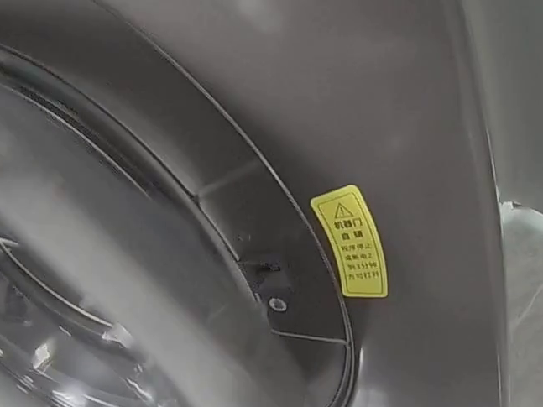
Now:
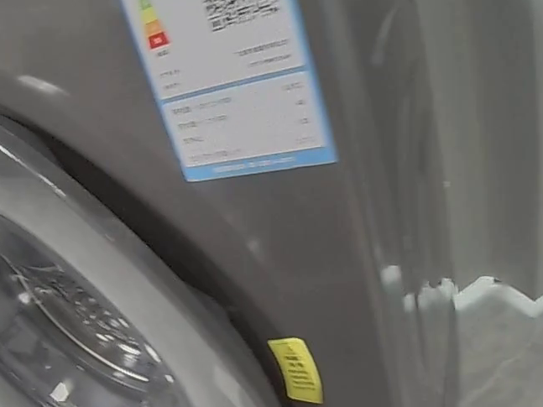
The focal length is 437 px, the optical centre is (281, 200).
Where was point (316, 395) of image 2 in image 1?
[379, 283]
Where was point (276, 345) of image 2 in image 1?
[322, 205]
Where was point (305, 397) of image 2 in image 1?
[364, 290]
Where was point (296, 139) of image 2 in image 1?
out of view
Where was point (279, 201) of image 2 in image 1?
out of view
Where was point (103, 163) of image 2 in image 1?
out of view
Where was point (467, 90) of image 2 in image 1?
out of view
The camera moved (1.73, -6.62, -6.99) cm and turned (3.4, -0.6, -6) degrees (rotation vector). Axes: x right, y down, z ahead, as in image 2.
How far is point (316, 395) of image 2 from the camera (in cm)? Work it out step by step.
In image 1: (379, 283)
Lens distortion: too large to triangulate
Depth ≈ 24.6 cm
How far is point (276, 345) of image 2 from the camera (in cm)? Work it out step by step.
In image 1: (322, 205)
Lens distortion: small
With the camera's turn undone = (322, 205) rotated by (-3.4, 0.6, 6) degrees = (325, 235)
Parallax in y = 235 − 345 = -110 px
Pixels from centre = 235 − 200 = 35 px
Depth = (focal length × move down − pixels from centre × move ahead) ÷ parallax = (437 × (-6.62) − 35 × (-6.99)) ÷ (-110) = (-2892.94 − (-244.65)) ÷ (-110) = -2648.29 ÷ (-110) = 24.1 cm
